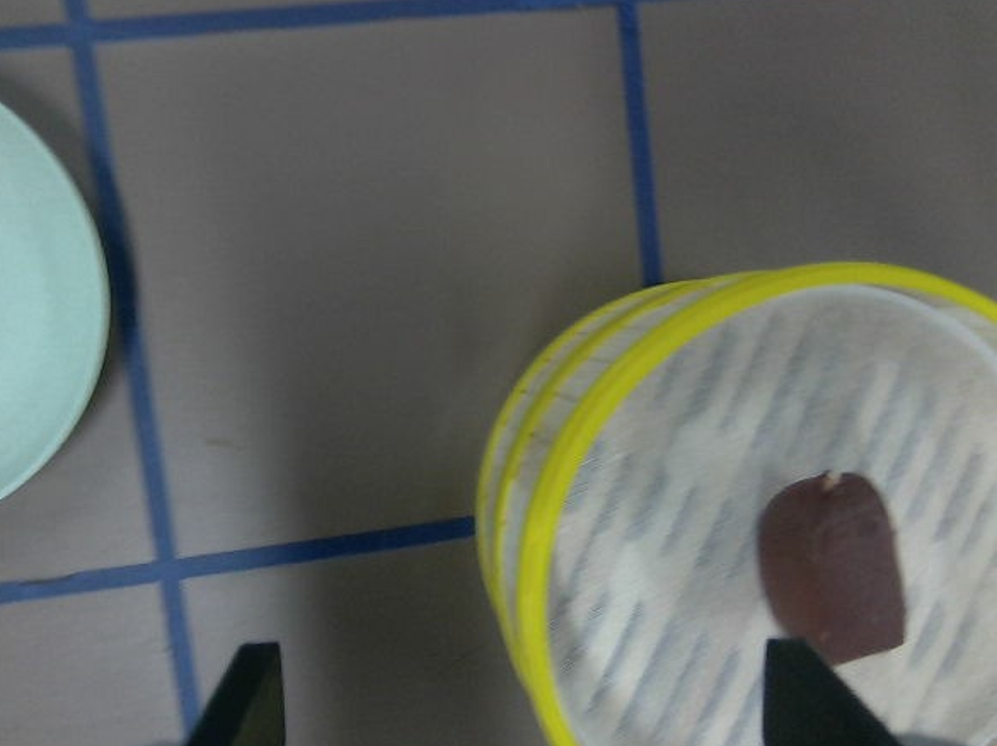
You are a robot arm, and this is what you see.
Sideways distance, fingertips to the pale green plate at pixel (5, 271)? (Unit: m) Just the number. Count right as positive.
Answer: -0.220
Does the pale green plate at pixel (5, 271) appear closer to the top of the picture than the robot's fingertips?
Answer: yes
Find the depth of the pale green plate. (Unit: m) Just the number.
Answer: 0.362
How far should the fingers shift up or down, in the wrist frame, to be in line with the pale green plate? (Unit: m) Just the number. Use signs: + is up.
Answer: 0.084
